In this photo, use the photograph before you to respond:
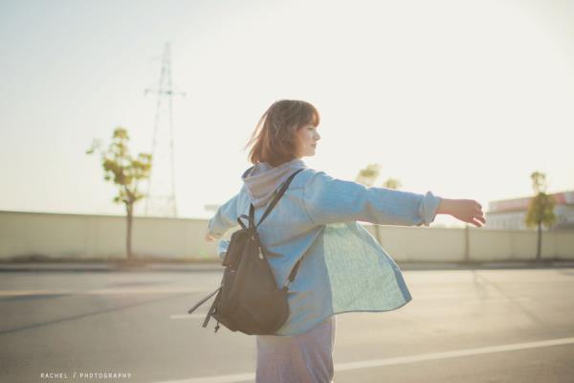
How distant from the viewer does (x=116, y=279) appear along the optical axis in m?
11.5

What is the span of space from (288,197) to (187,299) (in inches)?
276

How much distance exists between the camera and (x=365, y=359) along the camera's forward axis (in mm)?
4559

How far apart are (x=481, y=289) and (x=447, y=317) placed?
475 cm

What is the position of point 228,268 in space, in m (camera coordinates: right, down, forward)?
(-0.24, 0.32, 1.81)

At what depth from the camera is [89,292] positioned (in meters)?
8.39

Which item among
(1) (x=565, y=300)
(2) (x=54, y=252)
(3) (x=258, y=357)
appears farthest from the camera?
(2) (x=54, y=252)

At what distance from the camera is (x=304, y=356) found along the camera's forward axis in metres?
1.64

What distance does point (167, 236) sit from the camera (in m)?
21.8

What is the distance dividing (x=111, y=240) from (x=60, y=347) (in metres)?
16.9

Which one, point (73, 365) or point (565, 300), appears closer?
point (73, 365)

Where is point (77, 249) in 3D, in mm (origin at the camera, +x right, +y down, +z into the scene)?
(-9344, 2587, 19719)

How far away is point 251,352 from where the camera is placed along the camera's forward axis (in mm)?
4754

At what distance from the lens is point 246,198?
199cm

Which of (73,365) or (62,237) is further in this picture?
(62,237)

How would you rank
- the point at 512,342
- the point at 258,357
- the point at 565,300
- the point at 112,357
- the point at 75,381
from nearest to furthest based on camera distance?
the point at 258,357, the point at 75,381, the point at 112,357, the point at 512,342, the point at 565,300

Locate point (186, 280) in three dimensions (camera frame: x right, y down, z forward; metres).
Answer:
(-2.74, 2.41, 11.99)

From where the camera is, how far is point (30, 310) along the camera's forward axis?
21.3ft

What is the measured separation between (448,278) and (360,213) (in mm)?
14268

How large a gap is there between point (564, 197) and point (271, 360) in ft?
301

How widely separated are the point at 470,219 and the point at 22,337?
530cm

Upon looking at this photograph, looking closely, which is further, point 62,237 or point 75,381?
point 62,237

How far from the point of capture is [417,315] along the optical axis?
7117 mm
